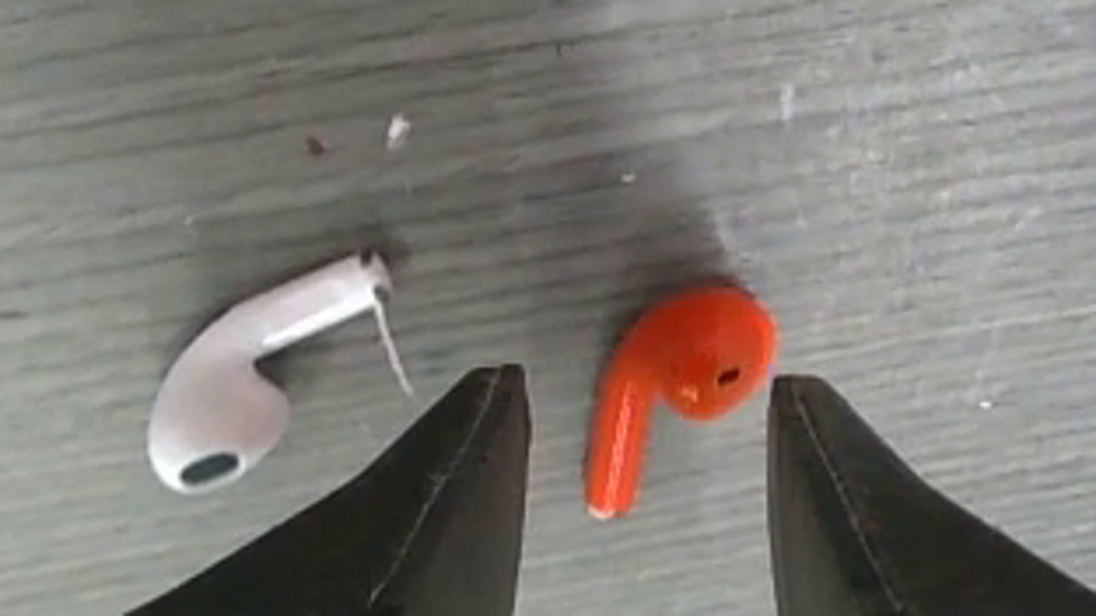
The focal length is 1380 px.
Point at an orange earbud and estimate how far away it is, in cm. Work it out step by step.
Position in the image: (702, 348)
Opposite edges: (589, 456), (752, 302)
Span in the image = sqrt((752 - 589)^2 + (456 - 302)^2) = 224 px
True span ≈ 2.7 cm
Distance = focal length * true span / span in the image = 1380 * 2.7 / 224 = 16.6 cm
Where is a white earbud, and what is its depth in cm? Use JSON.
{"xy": [218, 414], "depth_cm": 14.9}
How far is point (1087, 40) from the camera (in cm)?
16.0
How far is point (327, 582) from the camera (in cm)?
8.8
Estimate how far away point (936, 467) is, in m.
0.178
